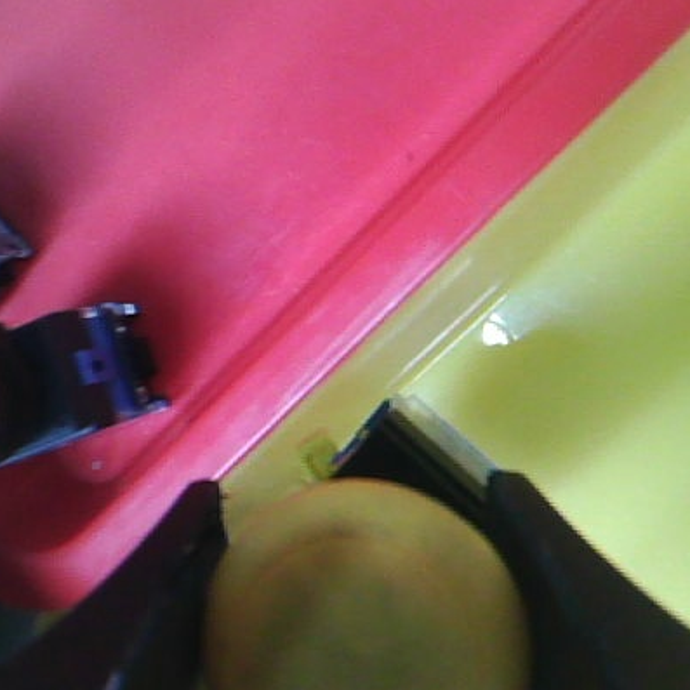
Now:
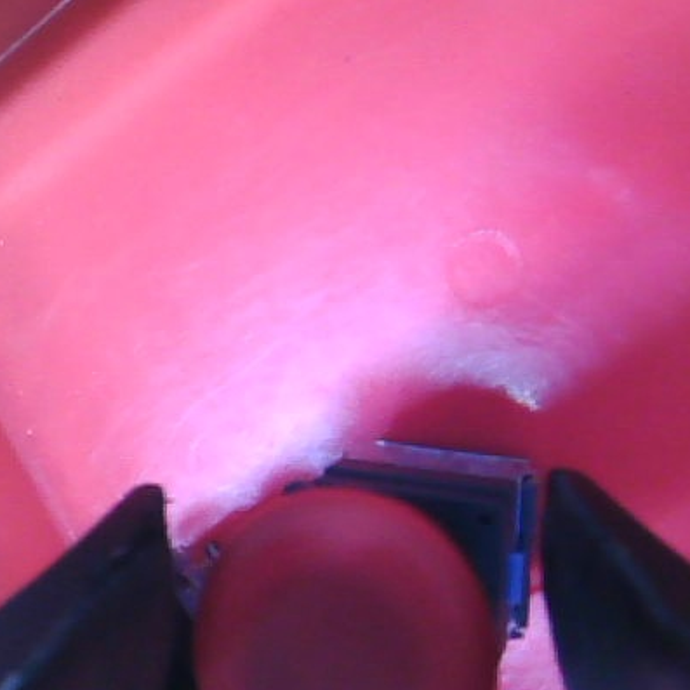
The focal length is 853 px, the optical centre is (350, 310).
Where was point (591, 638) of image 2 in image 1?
on the gripper
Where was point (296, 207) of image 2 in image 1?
out of view
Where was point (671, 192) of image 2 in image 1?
out of view
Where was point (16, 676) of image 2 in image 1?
on the gripper
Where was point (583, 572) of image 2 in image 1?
on the gripper
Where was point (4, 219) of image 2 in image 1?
out of view
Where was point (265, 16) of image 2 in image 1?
out of view
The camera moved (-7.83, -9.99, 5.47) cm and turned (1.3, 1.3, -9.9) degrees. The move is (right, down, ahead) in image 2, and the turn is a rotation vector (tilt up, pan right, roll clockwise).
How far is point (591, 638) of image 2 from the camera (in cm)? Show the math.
Same point in image 1: it moves with the camera, so can't triangulate
Depth ~ 9.8 cm
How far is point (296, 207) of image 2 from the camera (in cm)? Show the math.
Same point in image 1: out of view, so can't triangulate
Depth ~ 18.3 cm
